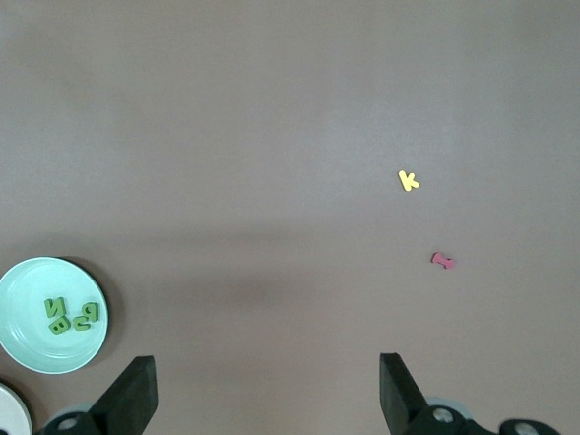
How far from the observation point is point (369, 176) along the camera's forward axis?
1.947 ft

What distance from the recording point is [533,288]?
0.590 metres

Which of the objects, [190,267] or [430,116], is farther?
[190,267]

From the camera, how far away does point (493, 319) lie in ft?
1.964

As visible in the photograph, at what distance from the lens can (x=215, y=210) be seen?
616 mm

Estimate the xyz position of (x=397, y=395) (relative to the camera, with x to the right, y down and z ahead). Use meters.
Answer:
(0.034, 0.057, 0.120)

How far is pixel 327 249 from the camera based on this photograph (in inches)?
23.93

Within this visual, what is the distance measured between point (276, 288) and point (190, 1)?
471 millimetres

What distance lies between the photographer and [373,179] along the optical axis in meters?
0.593

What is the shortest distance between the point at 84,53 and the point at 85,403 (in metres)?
0.593

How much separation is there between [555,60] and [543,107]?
70mm

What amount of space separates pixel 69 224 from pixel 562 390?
2.795 ft

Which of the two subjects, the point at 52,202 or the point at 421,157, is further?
the point at 52,202

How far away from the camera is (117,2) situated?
0.599m

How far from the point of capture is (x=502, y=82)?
22.33 inches

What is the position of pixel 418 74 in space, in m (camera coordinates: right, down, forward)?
(0.194, -0.217, 0.575)

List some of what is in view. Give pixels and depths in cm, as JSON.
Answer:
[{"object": "green plate", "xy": [21, 334], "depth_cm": 64.4}, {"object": "green letters", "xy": [59, 327], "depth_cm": 63.5}]

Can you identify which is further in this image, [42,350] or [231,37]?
[42,350]
